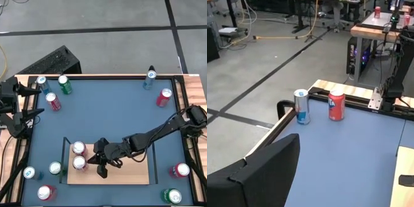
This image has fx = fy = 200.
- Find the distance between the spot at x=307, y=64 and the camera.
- Roughly 11.2 feet.
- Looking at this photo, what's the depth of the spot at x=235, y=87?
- Roughly 9.4 feet.
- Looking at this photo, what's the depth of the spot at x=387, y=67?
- Roughly 9.2 feet.
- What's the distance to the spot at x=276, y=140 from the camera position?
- Roughly 2.5 feet.
